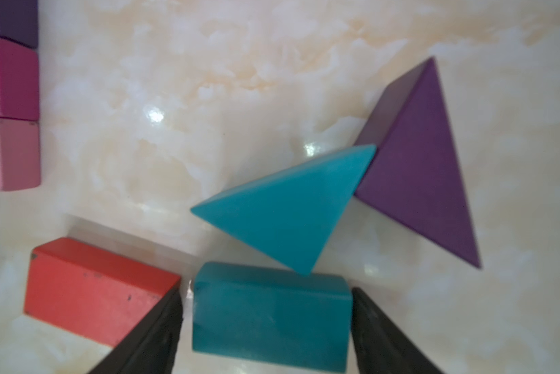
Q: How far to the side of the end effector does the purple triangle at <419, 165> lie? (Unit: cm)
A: right by 4.3cm
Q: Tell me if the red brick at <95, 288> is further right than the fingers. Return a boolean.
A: false
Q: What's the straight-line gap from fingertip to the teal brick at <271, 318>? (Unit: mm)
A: 8mm
